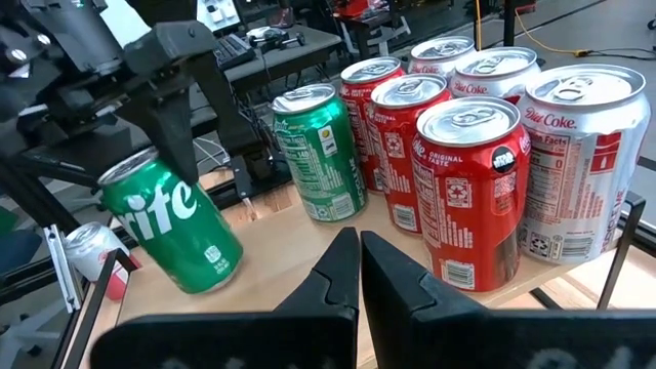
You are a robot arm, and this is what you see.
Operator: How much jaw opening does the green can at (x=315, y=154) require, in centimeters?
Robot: Roughly 5.9 centimeters.
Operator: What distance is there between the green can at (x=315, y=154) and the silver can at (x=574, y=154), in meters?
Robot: Approximately 0.175 meters.
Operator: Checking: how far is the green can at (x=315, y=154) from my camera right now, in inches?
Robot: Around 10.8 inches.
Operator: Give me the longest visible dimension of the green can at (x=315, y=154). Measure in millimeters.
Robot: My estimate is 124 millimeters.
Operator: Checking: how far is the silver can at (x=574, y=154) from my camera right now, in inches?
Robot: Close to 7.0 inches.
